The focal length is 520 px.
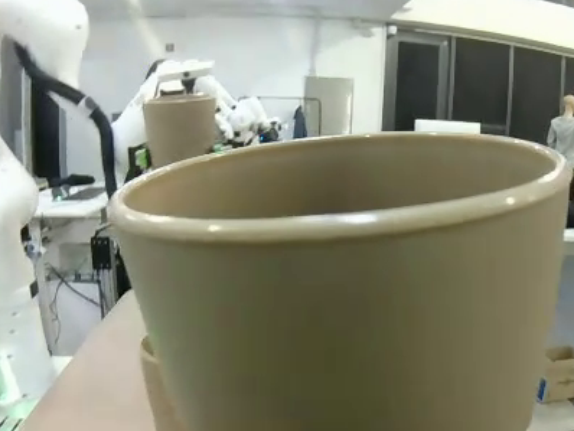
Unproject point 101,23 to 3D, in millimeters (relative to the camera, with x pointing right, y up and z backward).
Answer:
(-2102, 2201, -5395)

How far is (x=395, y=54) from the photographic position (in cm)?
643.7

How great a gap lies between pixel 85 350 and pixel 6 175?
1.036 feet

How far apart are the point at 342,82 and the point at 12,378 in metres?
5.964

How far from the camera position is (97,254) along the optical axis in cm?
246.3

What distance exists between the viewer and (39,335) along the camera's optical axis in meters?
0.855

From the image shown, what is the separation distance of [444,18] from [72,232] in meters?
5.214

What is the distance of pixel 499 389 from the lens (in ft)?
0.224

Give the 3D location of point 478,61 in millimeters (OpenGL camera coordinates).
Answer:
(2434, 2060, -6268)

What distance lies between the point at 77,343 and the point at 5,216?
2032 millimetres

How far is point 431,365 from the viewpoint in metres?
0.062

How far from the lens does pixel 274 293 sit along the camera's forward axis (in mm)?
59

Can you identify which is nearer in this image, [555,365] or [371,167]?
[371,167]

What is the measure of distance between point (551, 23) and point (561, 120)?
1.626 meters

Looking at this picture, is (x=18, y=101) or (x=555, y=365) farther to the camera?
(x=18, y=101)

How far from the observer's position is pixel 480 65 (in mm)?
6266

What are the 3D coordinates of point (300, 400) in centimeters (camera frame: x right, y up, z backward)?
(0.2, -2.4, -6.4)

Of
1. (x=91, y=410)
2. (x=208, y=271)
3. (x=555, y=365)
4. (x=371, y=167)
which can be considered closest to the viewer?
(x=208, y=271)

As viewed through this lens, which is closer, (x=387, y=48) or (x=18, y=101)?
(x=18, y=101)

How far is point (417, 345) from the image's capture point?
0.060 m

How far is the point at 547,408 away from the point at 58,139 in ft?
20.296

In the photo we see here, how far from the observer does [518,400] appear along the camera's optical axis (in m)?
0.072

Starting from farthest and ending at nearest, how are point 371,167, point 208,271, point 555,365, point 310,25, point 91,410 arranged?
point 310,25 → point 555,365 → point 91,410 → point 371,167 → point 208,271
